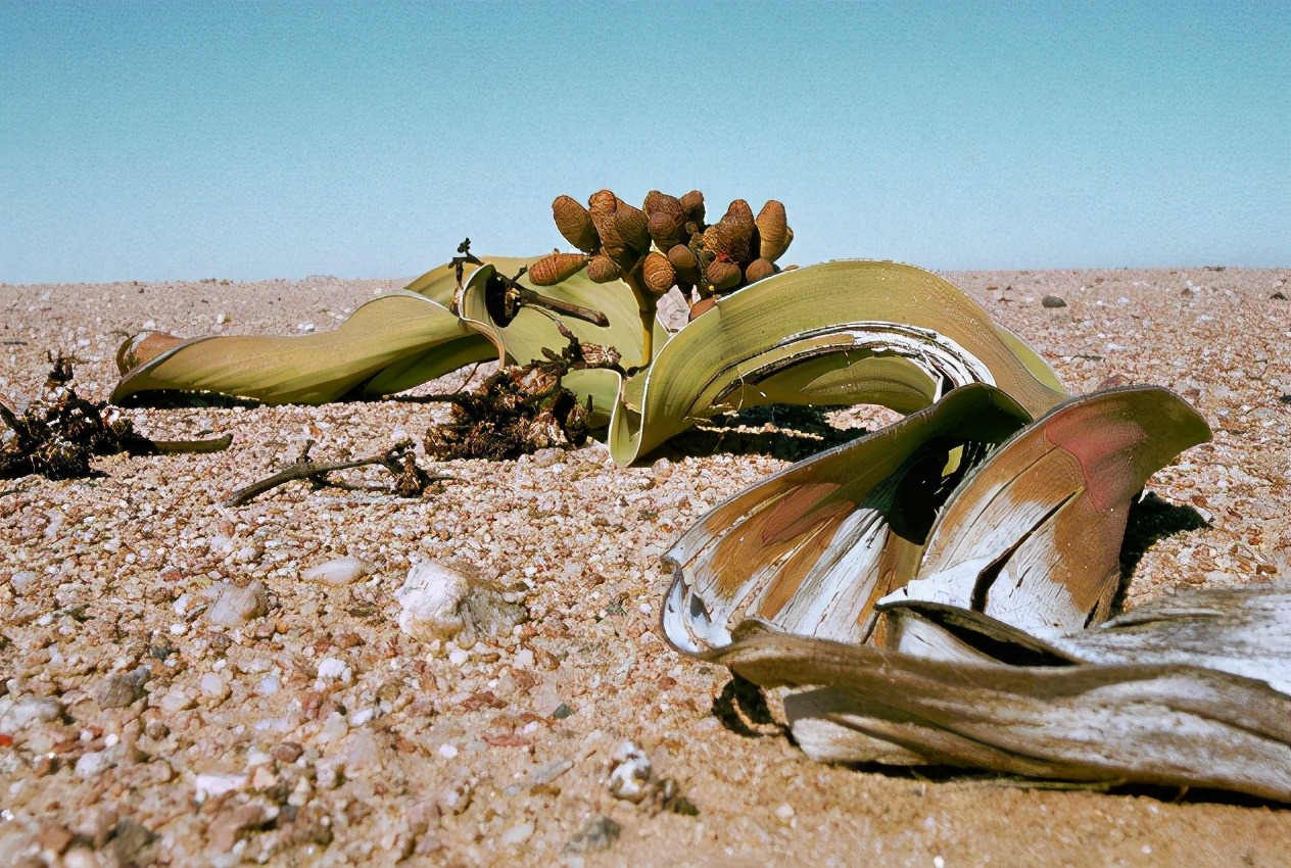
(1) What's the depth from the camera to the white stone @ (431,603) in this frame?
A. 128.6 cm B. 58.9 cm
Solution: B
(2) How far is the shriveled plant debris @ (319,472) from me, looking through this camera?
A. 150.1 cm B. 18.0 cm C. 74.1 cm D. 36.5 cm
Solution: C
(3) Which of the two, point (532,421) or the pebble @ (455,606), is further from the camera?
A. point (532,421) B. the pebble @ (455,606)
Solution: A
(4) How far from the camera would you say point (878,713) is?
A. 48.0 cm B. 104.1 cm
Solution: A
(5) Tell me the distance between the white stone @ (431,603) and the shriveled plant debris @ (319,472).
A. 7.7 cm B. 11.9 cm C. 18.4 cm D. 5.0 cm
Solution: C
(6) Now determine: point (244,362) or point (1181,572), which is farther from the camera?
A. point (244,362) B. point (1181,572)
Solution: A
